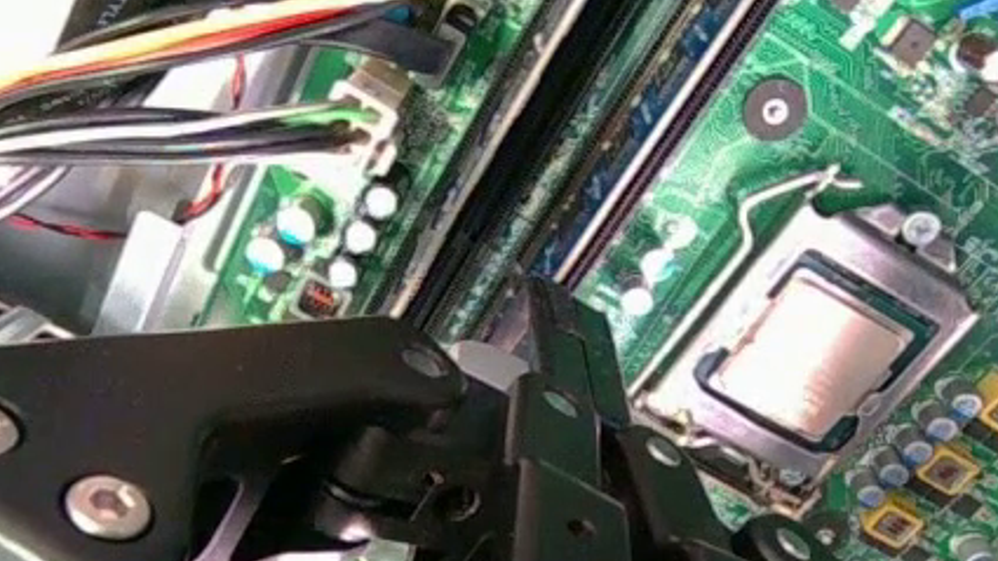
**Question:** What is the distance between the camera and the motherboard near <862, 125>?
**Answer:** That's 17.6 centimeters.

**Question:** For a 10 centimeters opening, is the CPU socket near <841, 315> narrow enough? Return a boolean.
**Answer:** true

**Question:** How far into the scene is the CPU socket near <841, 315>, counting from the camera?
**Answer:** It's about 19.1 centimeters away.

